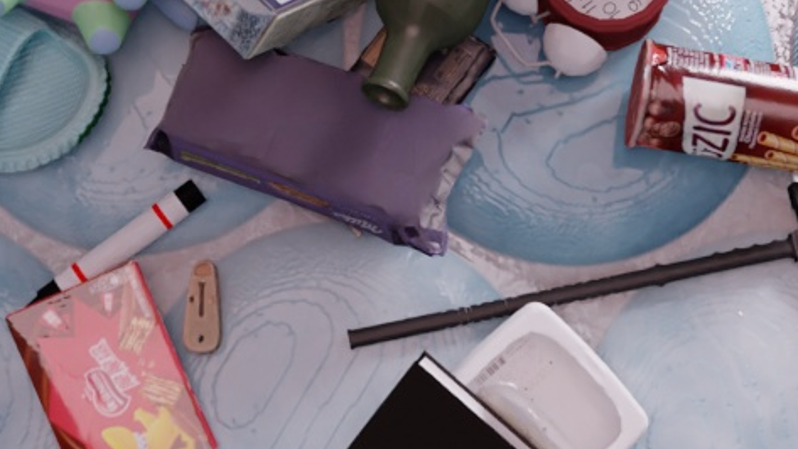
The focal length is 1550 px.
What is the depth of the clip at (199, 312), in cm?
99.2
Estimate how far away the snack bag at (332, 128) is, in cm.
98.4
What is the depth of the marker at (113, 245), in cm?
100.6
